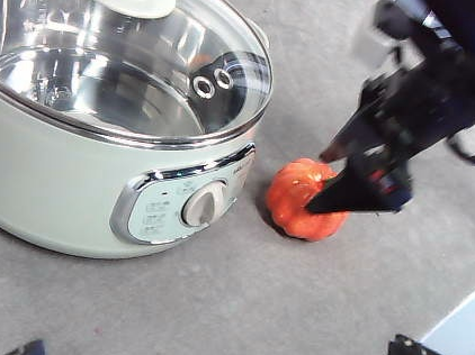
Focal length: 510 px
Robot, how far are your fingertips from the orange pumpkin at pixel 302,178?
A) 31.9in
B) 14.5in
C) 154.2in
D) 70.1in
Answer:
B
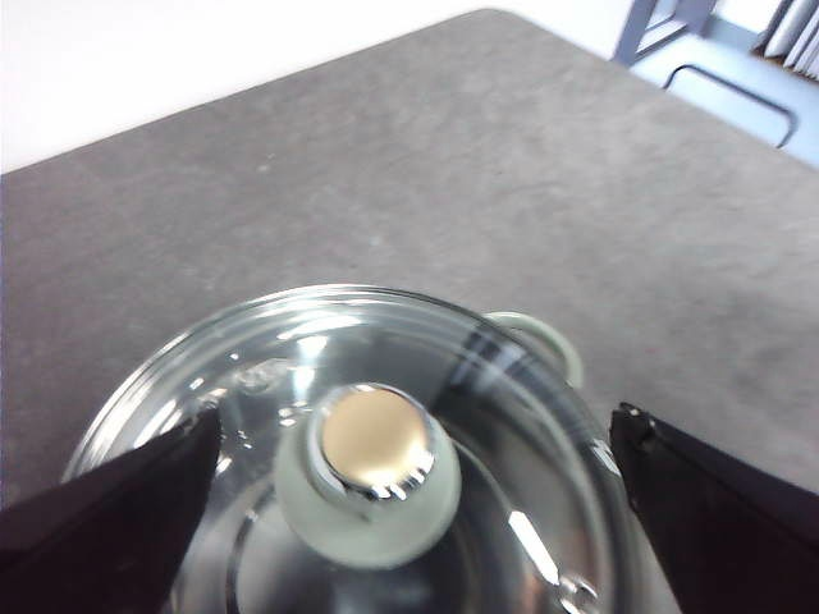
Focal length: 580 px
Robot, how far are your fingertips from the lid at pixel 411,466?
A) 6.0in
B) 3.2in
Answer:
B
